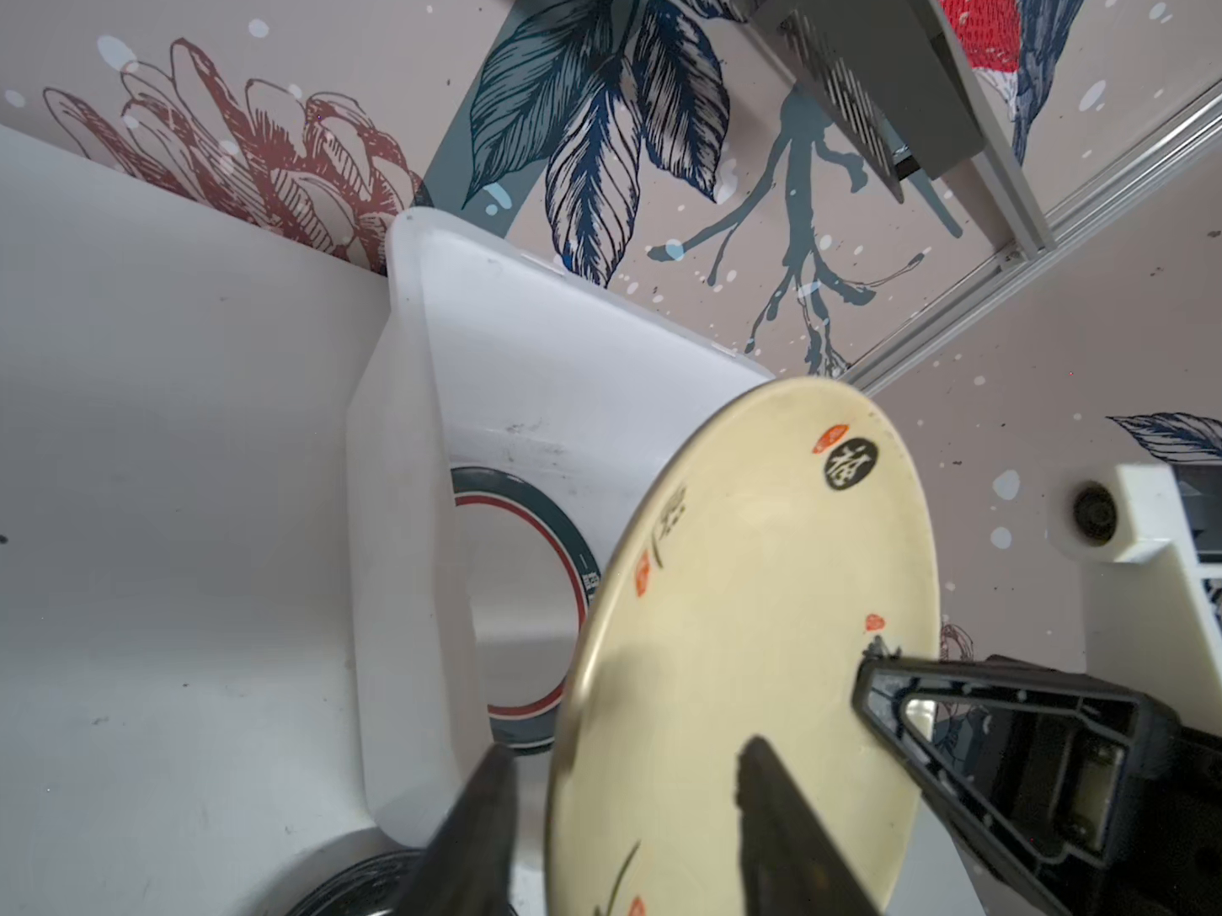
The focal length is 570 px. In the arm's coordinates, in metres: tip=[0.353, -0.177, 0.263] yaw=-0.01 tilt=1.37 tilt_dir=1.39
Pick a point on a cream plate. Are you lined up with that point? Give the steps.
Cream plate: at (771, 560)
Going straight down, the gripper lands at: (586, 786)
Gap right in the image ≈ 0.051 m
Gap up in the image ≈ 0.061 m
Image right, in the arm's axes = (cos(yaw), sin(yaw)) = (cos(-0.01), sin(-0.01)) = (1.000, -0.010)
Image up, in the arm's axes = (-sin(yaw), cos(yaw)) = (0.010, 1.000)
Move = gap right × image right + gap up × image up = 0.051 × (1.000, -0.010) + 0.061 × (0.010, 1.000) = (0.052, 0.060) m
Target = tip + move = (0.353, -0.177) + (0.052, 0.060) = (0.405, -0.117) m
Distance to move = √(0.052² + 0.060²) = 0.079 m
Lined up (within 0.02 m)? 0.079 ≥ 0.02, so no
